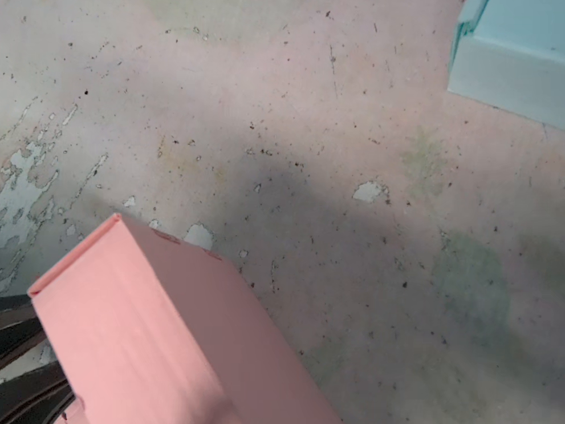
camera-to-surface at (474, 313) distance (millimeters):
181
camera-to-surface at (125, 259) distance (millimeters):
118
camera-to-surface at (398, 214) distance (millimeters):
199
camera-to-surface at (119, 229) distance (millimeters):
121
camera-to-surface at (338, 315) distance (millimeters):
197
